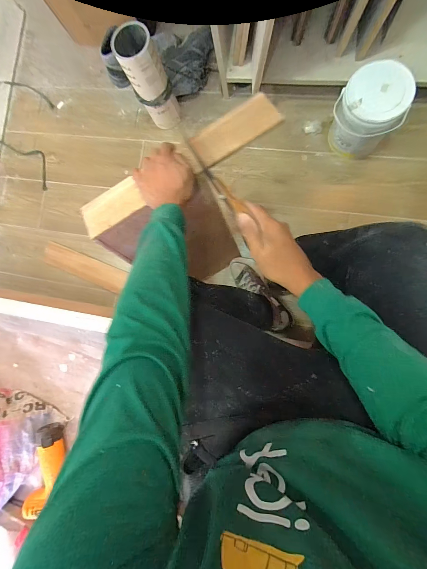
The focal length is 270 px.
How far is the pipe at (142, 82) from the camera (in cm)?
89.7
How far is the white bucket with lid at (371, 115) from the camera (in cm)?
79.3
